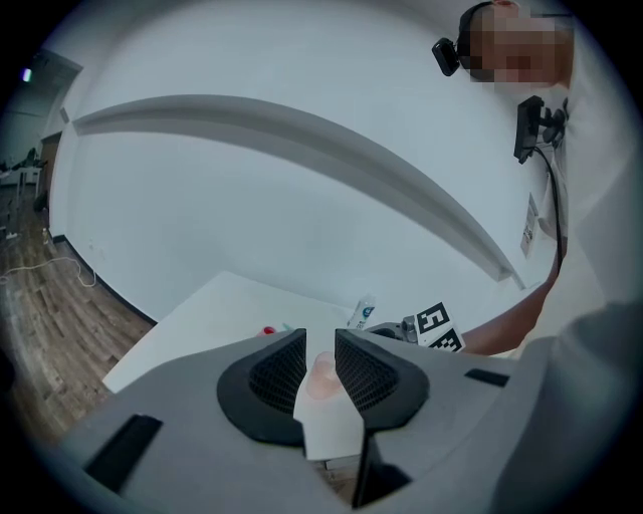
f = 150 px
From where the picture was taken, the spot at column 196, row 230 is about 25 inches away.
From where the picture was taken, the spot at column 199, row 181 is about 23 inches away.
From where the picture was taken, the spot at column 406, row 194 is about 28 inches away.
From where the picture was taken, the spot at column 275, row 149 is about 23 inches away.
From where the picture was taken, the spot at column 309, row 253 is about 28 inches away.
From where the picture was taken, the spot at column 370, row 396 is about 3 inches away.
